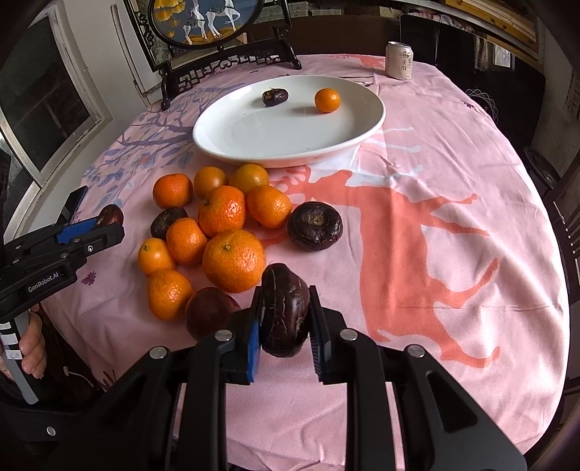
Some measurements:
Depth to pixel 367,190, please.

19.6cm

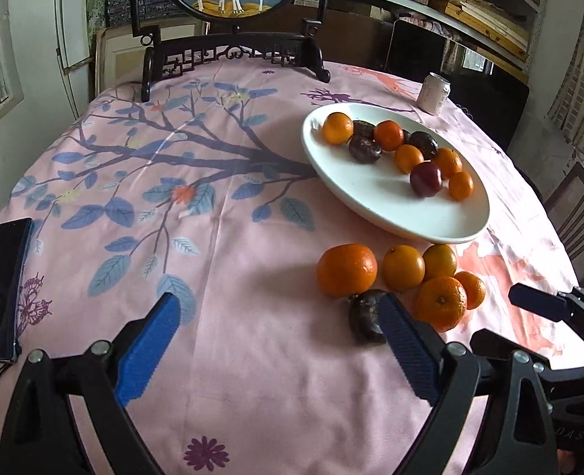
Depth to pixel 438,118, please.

47.2cm

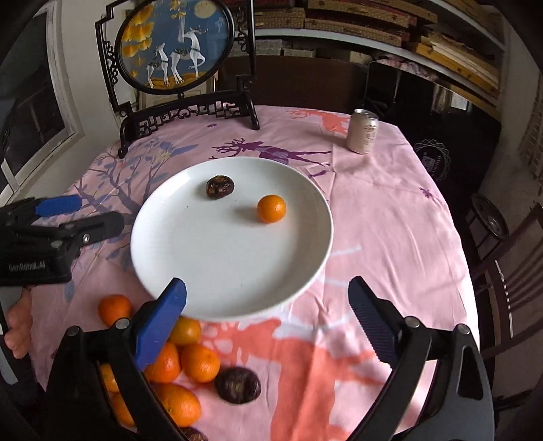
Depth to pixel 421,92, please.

69.0cm

